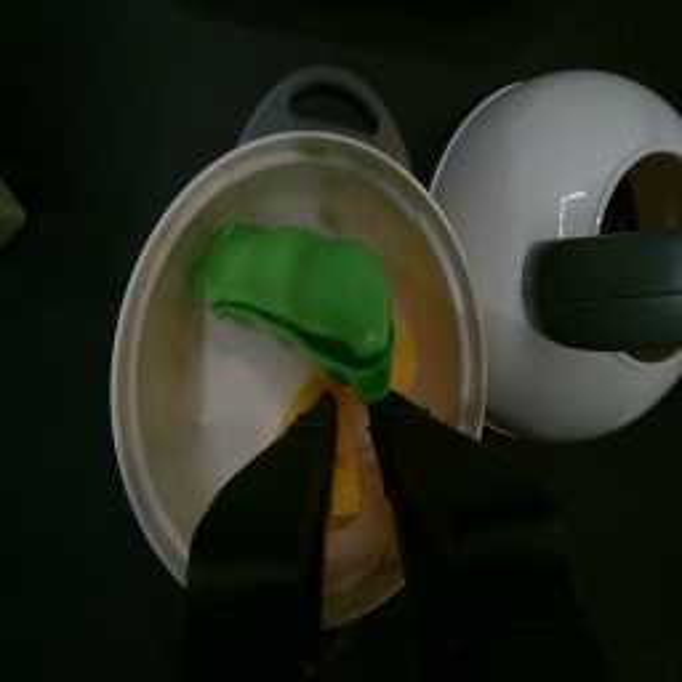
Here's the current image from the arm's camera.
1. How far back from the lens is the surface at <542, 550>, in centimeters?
approximately 7.1 cm
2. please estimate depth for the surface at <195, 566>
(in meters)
approximately 0.069 m
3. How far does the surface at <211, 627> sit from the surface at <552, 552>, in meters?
approximately 0.058 m
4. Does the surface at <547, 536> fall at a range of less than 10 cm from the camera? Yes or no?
yes
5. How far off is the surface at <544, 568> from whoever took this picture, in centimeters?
approximately 7.1 cm
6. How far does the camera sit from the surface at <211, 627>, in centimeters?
approximately 6.8 cm
